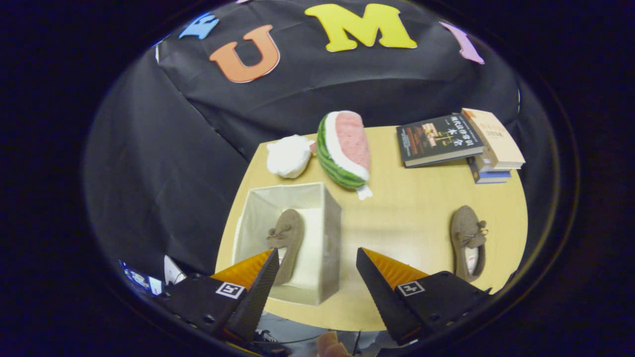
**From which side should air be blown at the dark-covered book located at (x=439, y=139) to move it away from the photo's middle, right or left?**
left

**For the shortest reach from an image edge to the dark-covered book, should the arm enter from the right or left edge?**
right

